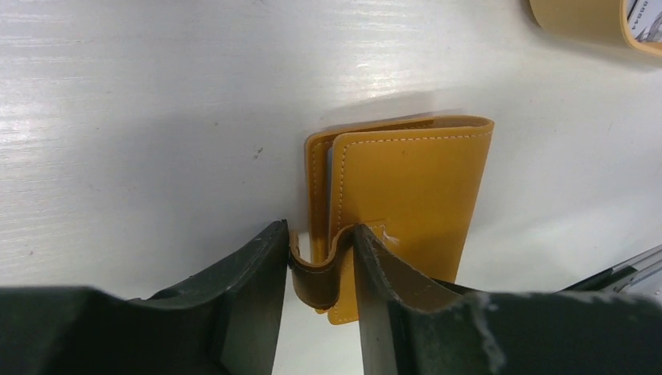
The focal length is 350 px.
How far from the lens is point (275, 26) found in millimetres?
113

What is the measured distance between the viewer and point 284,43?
0.382 feet

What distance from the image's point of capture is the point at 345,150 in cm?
13.3

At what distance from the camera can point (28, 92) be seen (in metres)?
0.092

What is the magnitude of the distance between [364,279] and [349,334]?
0.136m

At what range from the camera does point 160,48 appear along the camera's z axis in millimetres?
101

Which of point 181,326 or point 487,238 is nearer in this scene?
point 181,326

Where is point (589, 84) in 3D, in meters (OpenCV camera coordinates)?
(0.155, -0.062, 0.208)

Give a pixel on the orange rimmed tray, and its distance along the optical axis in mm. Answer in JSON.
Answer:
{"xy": [577, 17], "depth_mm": 136}

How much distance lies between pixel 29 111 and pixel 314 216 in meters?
0.101

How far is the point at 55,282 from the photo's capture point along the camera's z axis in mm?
119

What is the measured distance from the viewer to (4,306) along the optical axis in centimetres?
3.3

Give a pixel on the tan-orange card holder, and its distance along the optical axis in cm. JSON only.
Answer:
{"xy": [413, 194], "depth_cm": 15.1}

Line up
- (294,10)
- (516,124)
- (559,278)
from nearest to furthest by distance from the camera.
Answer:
(294,10) < (516,124) < (559,278)

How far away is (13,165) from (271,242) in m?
0.076

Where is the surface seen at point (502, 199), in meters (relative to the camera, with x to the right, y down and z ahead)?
(0.111, 0.008, 0.224)

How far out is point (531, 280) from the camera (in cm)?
31.1

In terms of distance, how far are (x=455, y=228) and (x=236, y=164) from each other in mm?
107

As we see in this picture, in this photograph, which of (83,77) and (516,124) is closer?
(83,77)
